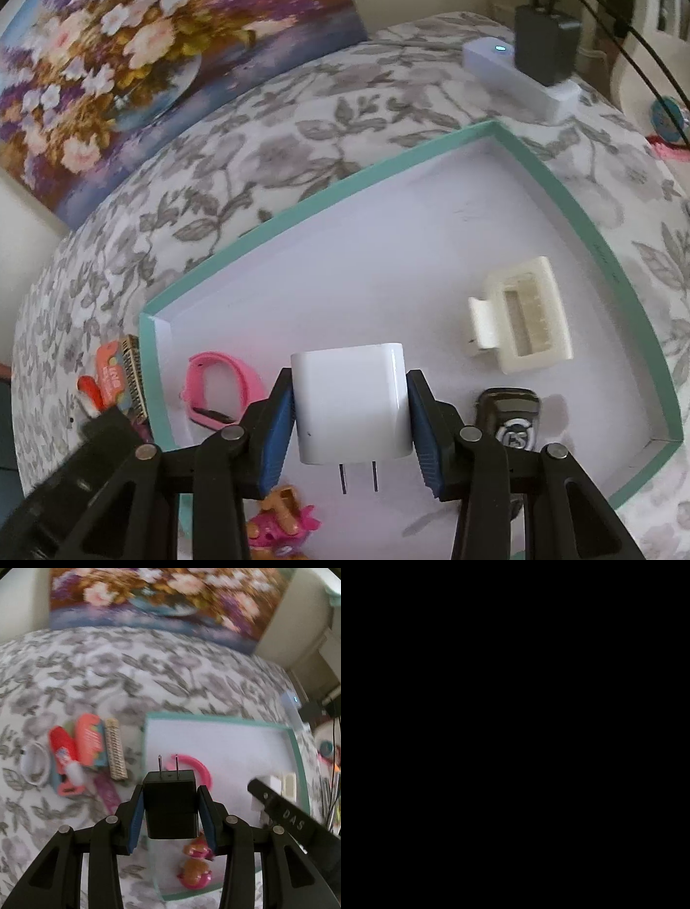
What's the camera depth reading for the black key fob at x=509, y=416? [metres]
The black key fob at x=509, y=416 lies at roughly 0.104 m from the camera.

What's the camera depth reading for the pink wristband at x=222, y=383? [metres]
The pink wristband at x=222, y=383 lies at roughly 0.181 m from the camera.

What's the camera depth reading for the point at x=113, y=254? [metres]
The point at x=113, y=254 lies at roughly 0.294 m from the camera.

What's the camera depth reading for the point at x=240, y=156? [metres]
The point at x=240, y=156 lies at roughly 0.267 m from the camera.

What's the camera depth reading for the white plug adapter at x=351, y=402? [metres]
The white plug adapter at x=351, y=402 lies at roughly 0.099 m from the camera.

